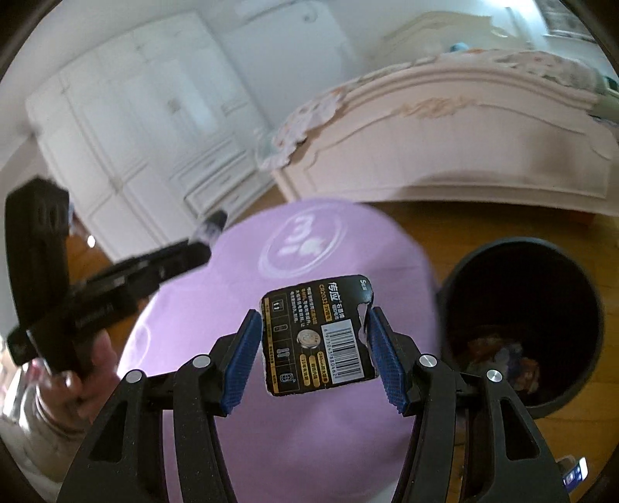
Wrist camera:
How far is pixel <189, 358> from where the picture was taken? About 27.9 cm
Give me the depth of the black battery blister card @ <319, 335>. About 11.2 cm
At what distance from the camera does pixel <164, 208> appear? About 180.5 cm
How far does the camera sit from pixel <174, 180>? About 183.4 cm
